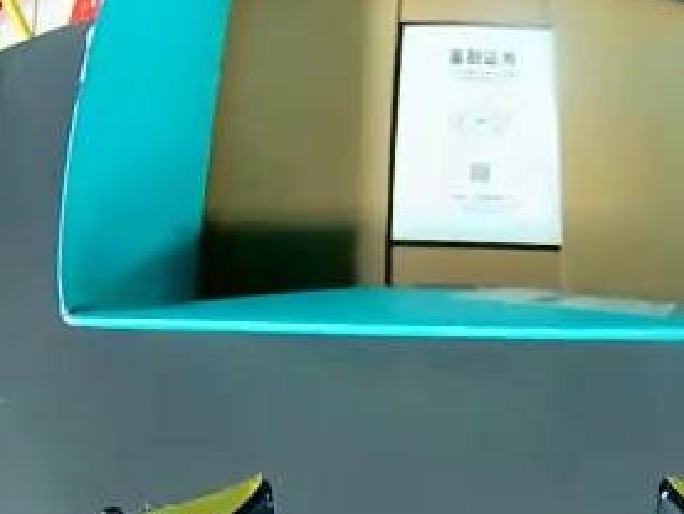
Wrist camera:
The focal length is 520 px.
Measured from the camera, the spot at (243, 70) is 0.39m away.
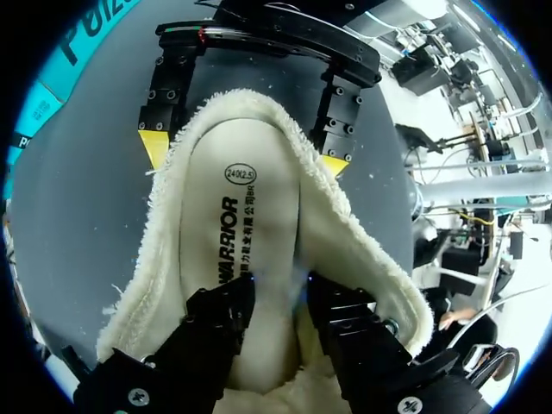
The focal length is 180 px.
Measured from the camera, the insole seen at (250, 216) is 0.10m away.
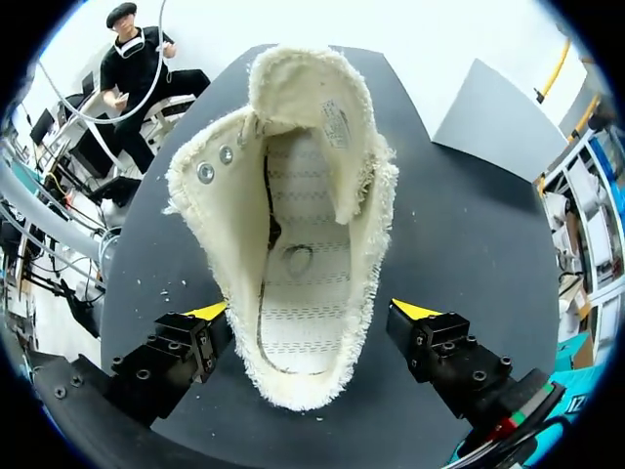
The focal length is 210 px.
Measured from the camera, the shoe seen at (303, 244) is 0.16m away.
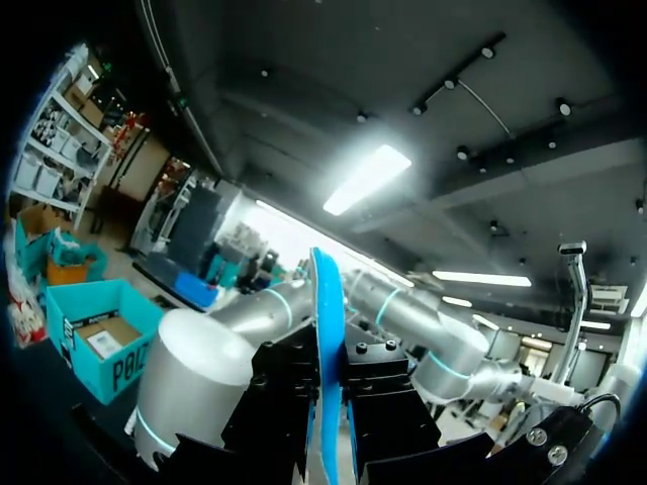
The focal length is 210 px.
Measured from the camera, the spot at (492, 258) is 2.71m away.
